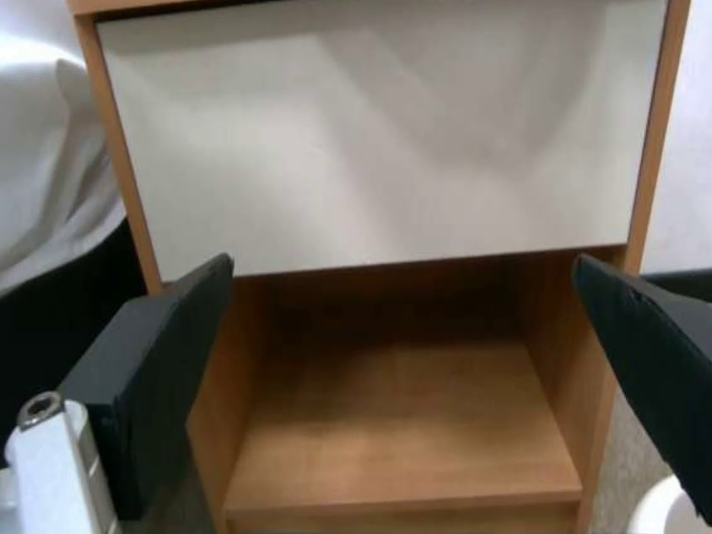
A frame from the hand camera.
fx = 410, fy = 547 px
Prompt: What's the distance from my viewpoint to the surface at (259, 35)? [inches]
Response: Approximately 9.8 in.

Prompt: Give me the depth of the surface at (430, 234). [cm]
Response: It's about 29.8 cm away.

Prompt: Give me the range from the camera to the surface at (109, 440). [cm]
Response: The depth is 7.2 cm.

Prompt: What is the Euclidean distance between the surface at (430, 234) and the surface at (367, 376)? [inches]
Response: Around 11.0 in.

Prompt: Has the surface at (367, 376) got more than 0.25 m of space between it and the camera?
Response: Yes.

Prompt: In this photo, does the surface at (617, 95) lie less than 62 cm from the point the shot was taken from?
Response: Yes.

